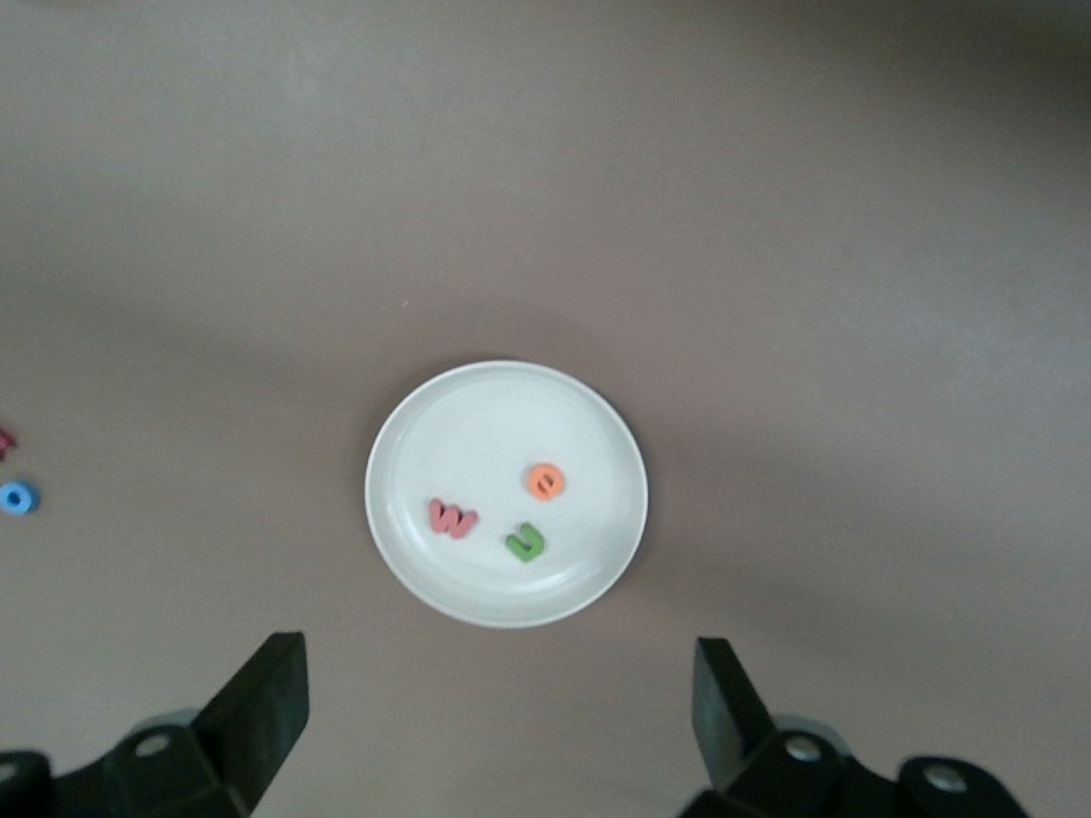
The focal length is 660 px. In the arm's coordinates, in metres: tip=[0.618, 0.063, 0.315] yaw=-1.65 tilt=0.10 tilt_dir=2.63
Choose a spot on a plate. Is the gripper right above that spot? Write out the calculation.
Plate: at (464, 442)
Going straight down, the gripper lands at: (548, 406)
Error right in the image ≈ -0.061 m
Error up in the image ≈ -0.027 m
Image right, in the arm's axes = (cos(yaw), sin(yaw)) = (cos(-1.65), sin(-1.65)) = (-0.079, -0.997)
Image up, in the arm's axes = (-sin(yaw), cos(yaw)) = (0.997, -0.079)
Move = error right × image right + error up × image up = -0.061 × (-0.079, -0.997) + (-0.027) × (0.997, -0.079) = (-0.022, 0.063) m
Goal = tip + move = (0.618, 0.063) + (-0.022, 0.063) = (0.596, 0.126) m
Distance to move = √((-0.022)² + 0.063²) = 0.067 m
Lined up (within 0.02 m)? 0.067 ≥ 0.02, so no
